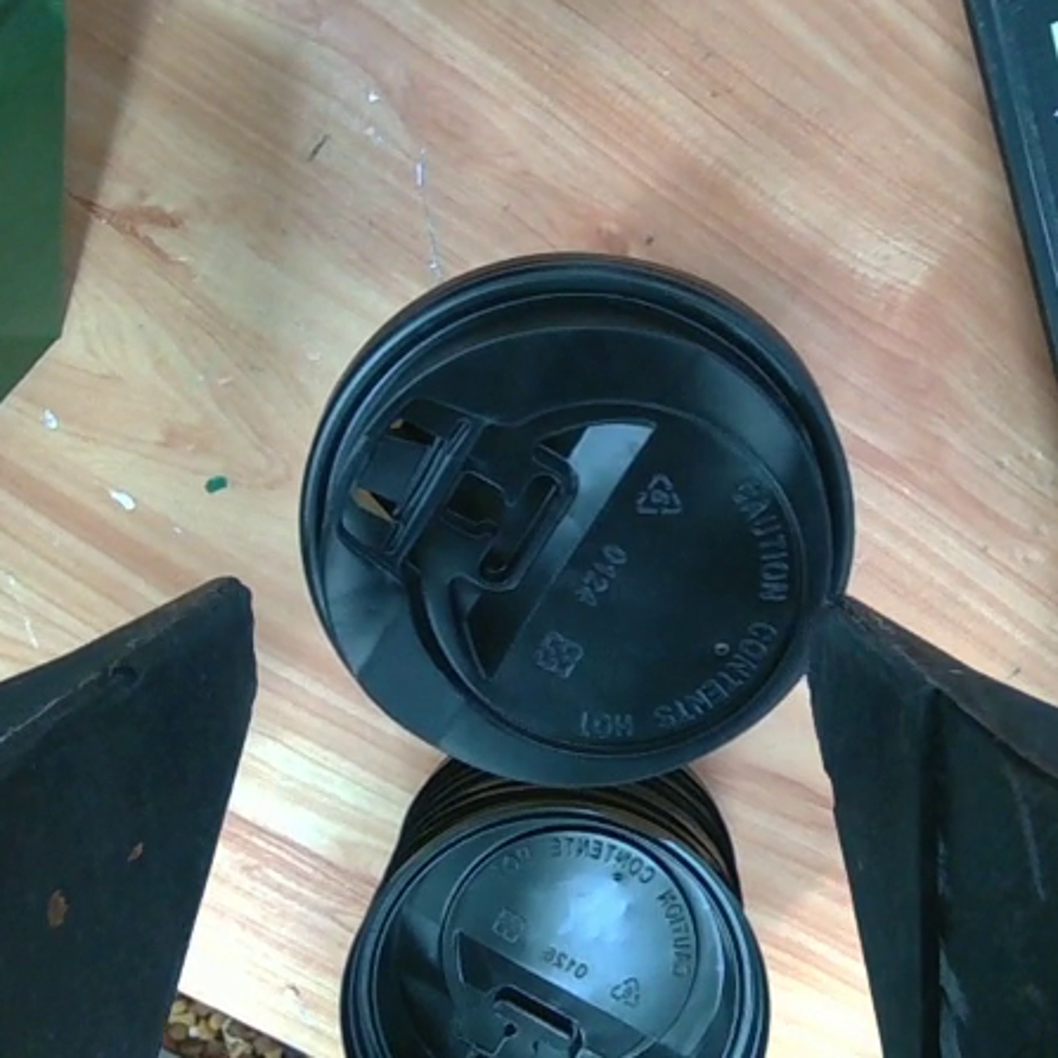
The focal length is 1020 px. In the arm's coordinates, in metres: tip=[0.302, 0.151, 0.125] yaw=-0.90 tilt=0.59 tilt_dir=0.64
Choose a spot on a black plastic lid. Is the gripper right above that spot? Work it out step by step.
Black plastic lid: at (576, 491)
Where the gripper would land: (530, 587)
Offset right in the image ≈ 0.007 m
Offset up in the image ≈ 0.015 m
Image right, in the arm's axes = (cos(yaw), sin(yaw)) = (cos(-0.90), sin(-0.90)) = (0.622, -0.783)
Image up, in the arm's axes = (-sin(yaw), cos(yaw)) = (0.783, 0.622)
Move = offset right · image right + offset up · image up = 0.007 · (0.622, -0.783) + 0.015 · (0.783, 0.622) = (0.016, 0.004) m
Goal = tip + move = (0.302, 0.151) + (0.016, 0.004) = (0.318, 0.155) m
Distance to move = √(0.016² + 0.004²) = 0.016 m
Lined up (within 0.02 m)? 0.016 < 0.02, so yes
